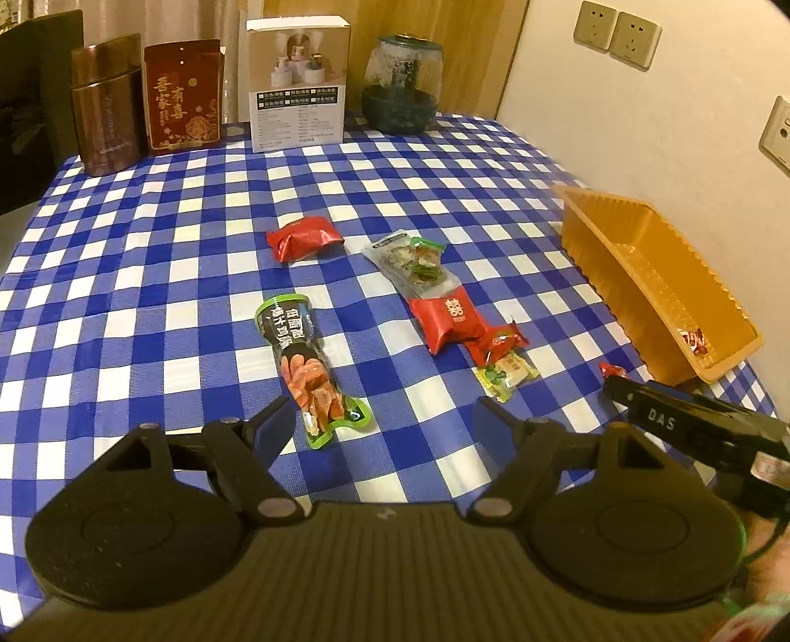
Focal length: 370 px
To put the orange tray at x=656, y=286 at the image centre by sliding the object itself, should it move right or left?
left

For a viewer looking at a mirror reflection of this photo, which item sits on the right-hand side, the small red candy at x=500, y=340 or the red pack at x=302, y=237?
the red pack

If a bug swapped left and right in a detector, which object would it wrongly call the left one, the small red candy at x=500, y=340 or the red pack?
the small red candy

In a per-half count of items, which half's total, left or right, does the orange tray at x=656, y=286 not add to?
left

